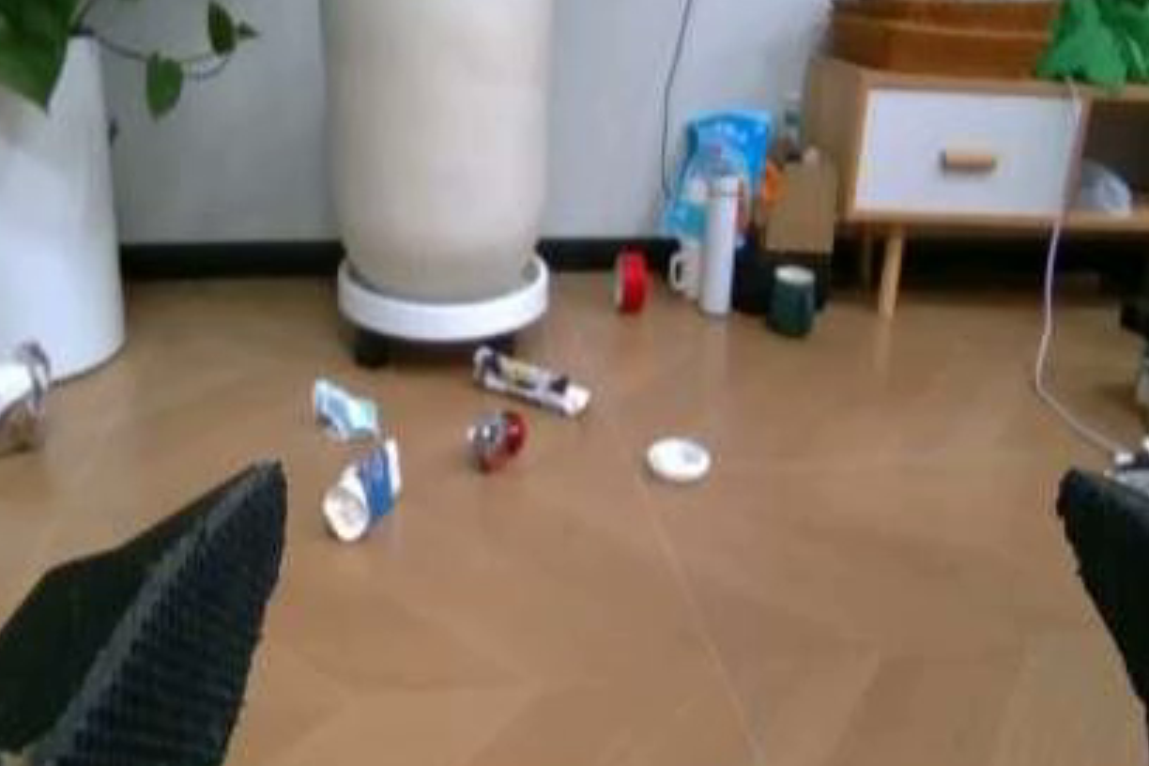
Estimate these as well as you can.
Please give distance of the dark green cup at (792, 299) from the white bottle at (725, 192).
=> The Euclidean distance from the dark green cup at (792, 299) to the white bottle at (725, 192) measures 8.5 inches.
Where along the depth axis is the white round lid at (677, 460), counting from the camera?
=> The white round lid at (677, 460) has a depth from the camera of 53.6 inches.
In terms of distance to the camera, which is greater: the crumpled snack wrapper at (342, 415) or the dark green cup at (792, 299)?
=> In this photo, of the crumpled snack wrapper at (342, 415) and the dark green cup at (792, 299), the more distant one is the dark green cup.
